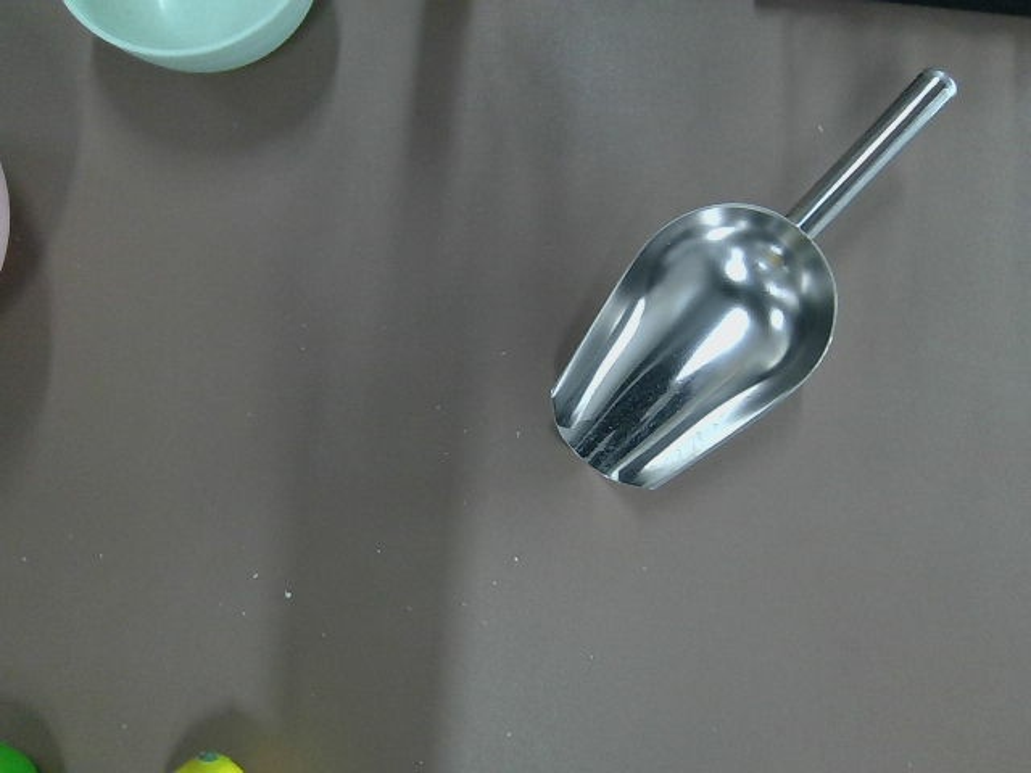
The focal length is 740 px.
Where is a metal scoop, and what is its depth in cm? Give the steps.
Location: (699, 347)
Opposite edges: (598, 470), (897, 97)
Size in the image = sqrt((897 - 598)^2 + (470 - 97)^2) = 478 px
Actual size ≈ 22.3 cm
Depth = focal length * actual size / size in the image = 740 * 22.3 / 478 = 34.5 cm
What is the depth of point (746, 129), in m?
0.391
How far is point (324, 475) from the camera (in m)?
0.386
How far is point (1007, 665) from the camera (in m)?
0.369
